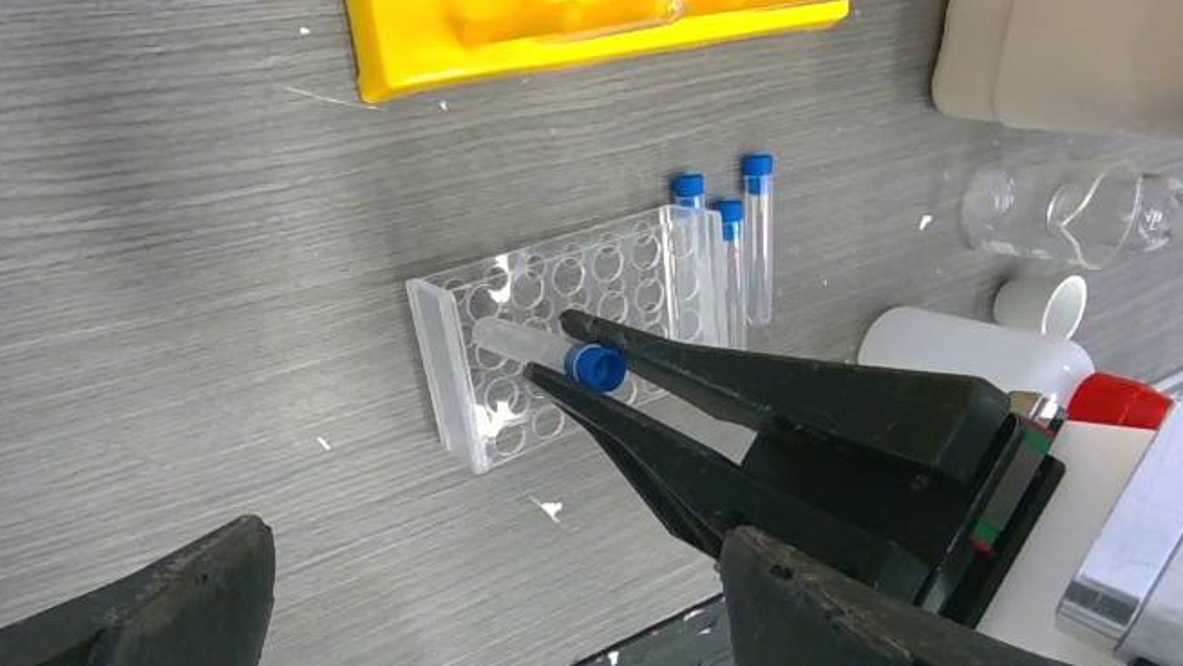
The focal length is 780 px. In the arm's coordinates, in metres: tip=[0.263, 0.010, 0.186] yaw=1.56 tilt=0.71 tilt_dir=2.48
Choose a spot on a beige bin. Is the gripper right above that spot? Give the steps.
Beige bin: at (1144, 66)
Where the gripper would land: (285, 353)
Error right in the image ~ 0.335 m
Error up in the image ~ 0.107 m
Image right, in the arm's axes = (cos(yaw), sin(yaw)) = (cos(1.56), sin(1.56)) = (0.011, 1.000)
Image up, in the arm's axes = (-sin(yaw), cos(yaw)) = (-1.000, 0.011)
Move = error right * image right + error up * image up = 0.335 * (0.011, 1.000) + 0.107 * (-1.000, 0.011) = (-0.103, 0.336) m
Target = tip + move = (0.263, 0.010) + (-0.103, 0.336) = (0.160, 0.346) m
Length of the move = sqrt((-0.103)**2 + 0.336**2) = 0.351 m
Lined up (within 0.02 m)? 0.351 >= 0.02, so no
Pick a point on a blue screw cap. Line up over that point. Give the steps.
Blue screw cap: at (596, 364)
Where the gripper would land: (285, 353)
Error right in the image ~ 0.064 m
Error up in the image ~ 0.012 m
Image right, in the arm's axes = (cos(yaw), sin(yaw)) = (cos(1.56), sin(1.56)) = (0.011, 1.000)
Image up, in the arm's axes = (-sin(yaw), cos(yaw)) = (-1.000, 0.011)
Move = error right * image right + error up * image up = 0.064 * (0.011, 1.000) + 0.012 * (-1.000, 0.011) = (-0.011, 0.064) m
Target = tip + move = (0.263, 0.010) + (-0.011, 0.064) = (0.252, 0.074) m
Length of the move = sqrt((-0.011)**2 + 0.064**2) = 0.065 m
Lined up to begin with (within 0.02 m)? 0.065 >= 0.02, so no
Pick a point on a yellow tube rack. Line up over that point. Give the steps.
Yellow tube rack: at (431, 42)
Where the gripper would land: (285, 353)
Error right in the image ~ 0.056 m
Error up in the image ~ 0.108 m
Image right, in the arm's axes = (cos(yaw), sin(yaw)) = (cos(1.56), sin(1.56)) = (0.011, 1.000)
Image up, in the arm's axes = (-sin(yaw), cos(yaw)) = (-1.000, 0.011)
Move = error right * image right + error up * image up = 0.056 * (0.011, 1.000) + 0.108 * (-1.000, 0.011) = (-0.107, 0.057) m
Target = tip + move = (0.263, 0.010) + (-0.107, 0.057) = (0.156, 0.067) m
Length of the move = sqrt((-0.107)**2 + 0.057**2) = 0.121 m
Lined up to begin with (within 0.02 m)? 0.121 >= 0.02, so no
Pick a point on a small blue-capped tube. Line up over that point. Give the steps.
Small blue-capped tube: at (760, 161)
Where the gripper would land: (285, 353)
Error right in the image ~ 0.223 m
Error up in the image ~ 0.069 m
Image right, in the arm's axes = (cos(yaw), sin(yaw)) = (cos(1.56), sin(1.56)) = (0.011, 1.000)
Image up, in the arm's axes = (-sin(yaw), cos(yaw)) = (-1.000, 0.011)
Move = error right * image right + error up * image up = 0.223 * (0.011, 1.000) + 0.069 * (-1.000, 0.011) = (-0.067, 0.224) m
Target = tip + move = (0.263, 0.010) + (-0.067, 0.224) = (0.196, 0.234) m
Length of the move = sqrt((-0.067)**2 + 0.224**2) = 0.234 m
Lined up to begin with (within 0.02 m)? 0.234 >= 0.02, so no
